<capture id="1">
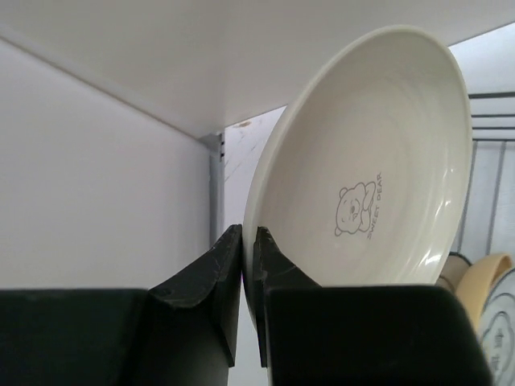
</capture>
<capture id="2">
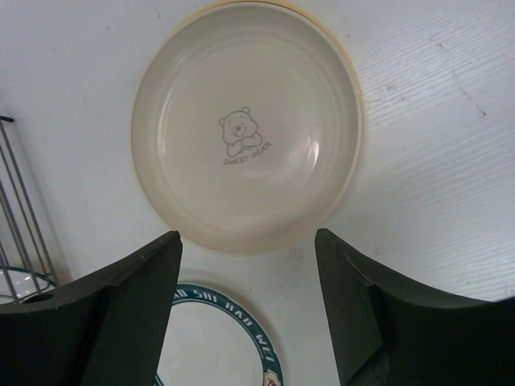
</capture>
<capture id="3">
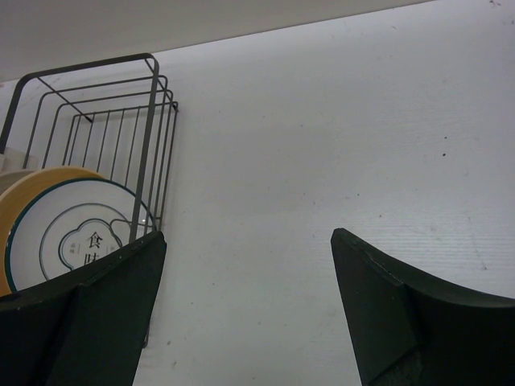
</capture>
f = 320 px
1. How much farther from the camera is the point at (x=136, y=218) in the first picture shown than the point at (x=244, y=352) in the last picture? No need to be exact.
22 centimeters
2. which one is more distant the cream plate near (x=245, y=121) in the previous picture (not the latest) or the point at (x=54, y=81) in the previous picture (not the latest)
the point at (x=54, y=81) in the previous picture (not the latest)
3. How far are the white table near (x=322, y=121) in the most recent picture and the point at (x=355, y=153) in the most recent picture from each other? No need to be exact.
7 centimeters
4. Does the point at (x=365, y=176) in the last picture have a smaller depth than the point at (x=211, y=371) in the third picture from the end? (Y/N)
N
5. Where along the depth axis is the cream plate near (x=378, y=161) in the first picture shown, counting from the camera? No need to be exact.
19 centimeters
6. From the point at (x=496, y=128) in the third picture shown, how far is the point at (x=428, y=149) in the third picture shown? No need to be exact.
8 centimeters
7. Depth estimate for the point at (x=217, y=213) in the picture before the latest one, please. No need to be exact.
28 centimeters
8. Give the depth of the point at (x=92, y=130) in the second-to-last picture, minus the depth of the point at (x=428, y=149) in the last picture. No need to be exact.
-7 centimeters
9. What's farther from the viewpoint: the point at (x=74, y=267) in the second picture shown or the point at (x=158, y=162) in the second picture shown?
the point at (x=74, y=267) in the second picture shown
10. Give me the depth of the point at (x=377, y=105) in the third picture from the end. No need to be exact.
18 centimeters
